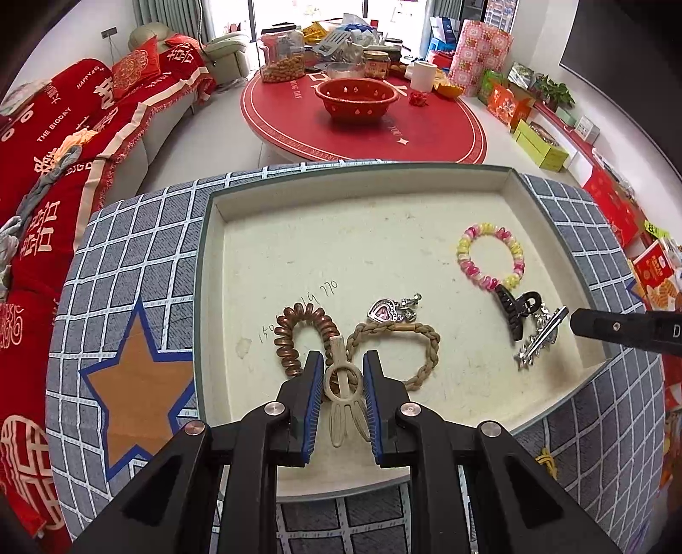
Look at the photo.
* **depth reading for the round red table @ (298, 121):** 0.499 m.
* **range delta the shallow cream tray @ (362, 179) minus the beige hair clip @ (343, 384):** 0.064 m.
* **camera depth of the heart charm @ (383, 310):** 0.165 m.
* **camera depth of the grey checked cushion @ (141, 264):** 0.190 m.
* **closer to camera (the spot at (545, 254) vs the spot at (513, 160)):** The spot at (545, 254).
* **lens-to-spot at (162, 224) distance:** 0.213 m.
